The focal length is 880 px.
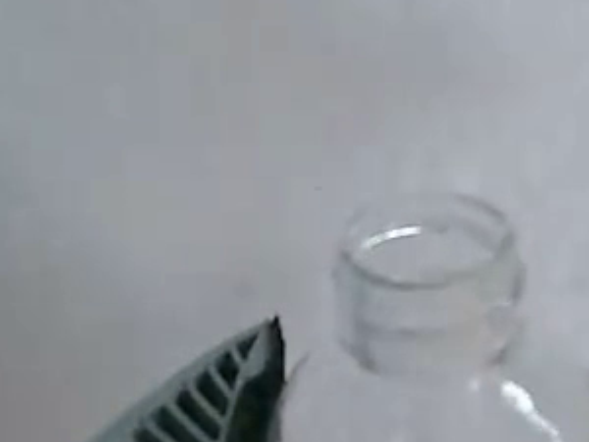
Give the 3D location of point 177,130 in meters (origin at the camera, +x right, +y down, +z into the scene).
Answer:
(-0.025, -0.020, 0.193)

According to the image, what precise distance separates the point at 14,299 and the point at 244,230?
0.05m

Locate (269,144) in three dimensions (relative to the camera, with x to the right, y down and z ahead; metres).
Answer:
(-0.005, -0.016, 0.191)

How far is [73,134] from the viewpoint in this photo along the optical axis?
196 mm

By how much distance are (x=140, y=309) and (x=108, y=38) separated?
59 mm

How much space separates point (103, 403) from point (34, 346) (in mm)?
19

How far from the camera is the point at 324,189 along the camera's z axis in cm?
18.9

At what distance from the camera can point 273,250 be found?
0.19 meters

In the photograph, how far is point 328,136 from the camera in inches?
7.45

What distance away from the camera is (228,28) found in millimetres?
193

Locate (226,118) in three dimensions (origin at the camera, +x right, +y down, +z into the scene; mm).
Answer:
(-15, -22, 192)

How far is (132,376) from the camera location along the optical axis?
193mm

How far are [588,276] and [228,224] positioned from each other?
0.251ft

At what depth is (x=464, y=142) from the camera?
7.32 inches

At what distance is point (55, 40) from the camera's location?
7.78 inches

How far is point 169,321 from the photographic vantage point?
19.2 centimetres

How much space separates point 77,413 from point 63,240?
37mm
